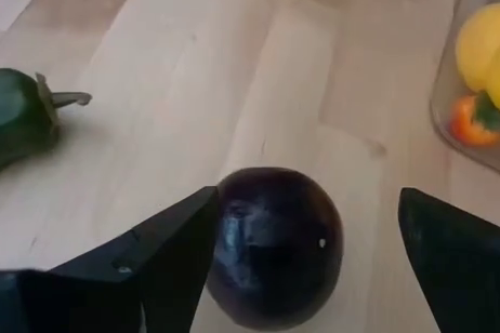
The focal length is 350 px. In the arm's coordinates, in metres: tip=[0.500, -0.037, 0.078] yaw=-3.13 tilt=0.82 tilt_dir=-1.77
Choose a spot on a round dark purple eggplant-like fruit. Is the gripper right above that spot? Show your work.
Round dark purple eggplant-like fruit: pixel (276, 241)
Going straight down, the gripper lands at: (292, 222)
Error right in the image ~ -0.006 m
Error up in the image ~ -0.007 m
Image right, in the arm's axes = (cos(yaw), sin(yaw)) = (cos(-3.13), sin(-3.13)) = (-1.000, -0.012)
Image up, in the arm's axes = (-sin(yaw), cos(yaw)) = (0.012, -1.000)
Move = error right * image right + error up * image up = -0.006 * (-1.000, -0.012) + (-0.007) * (0.012, -1.000) = (0.006, 0.007) m
Target = tip + move = (0.500, -0.037) + (0.006, 0.007) = (0.506, -0.030) m
Length of the move = sqrt(0.006**2 + 0.007**2) = 0.009 m
Lined up (within 0.02 m)? 0.009 < 0.02, so yes
